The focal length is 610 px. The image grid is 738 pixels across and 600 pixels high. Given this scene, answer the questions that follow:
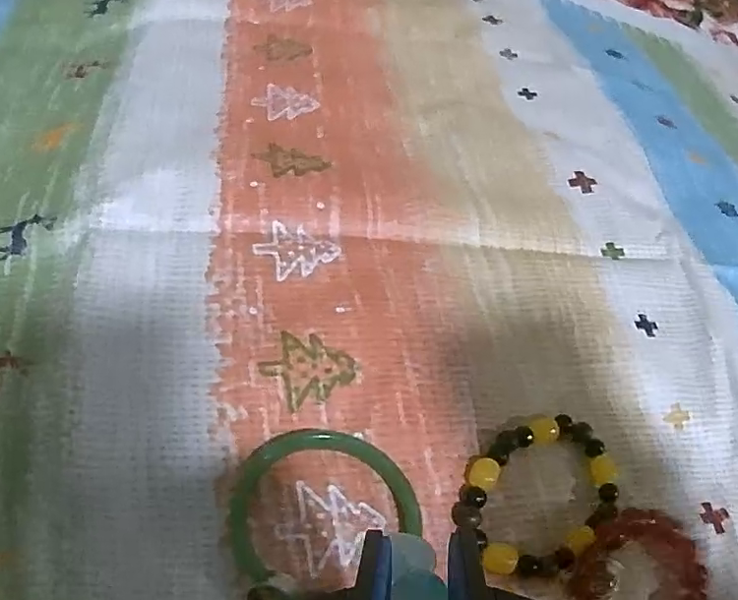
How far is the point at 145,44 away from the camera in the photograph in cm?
39.0

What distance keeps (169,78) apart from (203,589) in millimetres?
315

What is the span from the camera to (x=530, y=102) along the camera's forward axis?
0.444 m

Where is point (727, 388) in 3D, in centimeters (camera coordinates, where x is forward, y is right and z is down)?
(30.6, 20.8, 4.5)

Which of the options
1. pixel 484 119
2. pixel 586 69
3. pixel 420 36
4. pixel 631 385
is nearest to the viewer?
pixel 631 385

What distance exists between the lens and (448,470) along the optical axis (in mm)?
242

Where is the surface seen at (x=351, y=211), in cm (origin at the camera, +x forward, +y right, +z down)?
(32.3, -0.9, -4.7)

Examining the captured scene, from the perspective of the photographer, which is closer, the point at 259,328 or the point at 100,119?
the point at 259,328

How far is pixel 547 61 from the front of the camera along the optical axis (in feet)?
1.638

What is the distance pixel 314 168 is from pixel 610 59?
15.02 inches

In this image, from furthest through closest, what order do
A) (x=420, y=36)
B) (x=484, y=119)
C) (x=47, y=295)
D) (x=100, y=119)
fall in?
(x=420, y=36) > (x=484, y=119) > (x=100, y=119) > (x=47, y=295)

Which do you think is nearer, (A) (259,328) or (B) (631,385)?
(A) (259,328)

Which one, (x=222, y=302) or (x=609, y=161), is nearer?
(x=222, y=302)

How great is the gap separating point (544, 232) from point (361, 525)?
8.30 inches

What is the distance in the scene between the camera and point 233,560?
20.1cm

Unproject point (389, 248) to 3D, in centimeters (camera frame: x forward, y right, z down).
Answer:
(31.3, 1.0, -2.7)

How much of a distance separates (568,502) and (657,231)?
0.221 meters

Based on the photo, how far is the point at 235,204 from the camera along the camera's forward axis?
30.9 centimetres

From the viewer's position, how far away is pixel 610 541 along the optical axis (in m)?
0.234

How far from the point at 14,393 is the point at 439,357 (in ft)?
0.624

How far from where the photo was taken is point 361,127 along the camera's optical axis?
1.229 ft

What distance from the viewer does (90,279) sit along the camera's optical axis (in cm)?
26.1

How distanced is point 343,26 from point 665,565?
1.425 feet
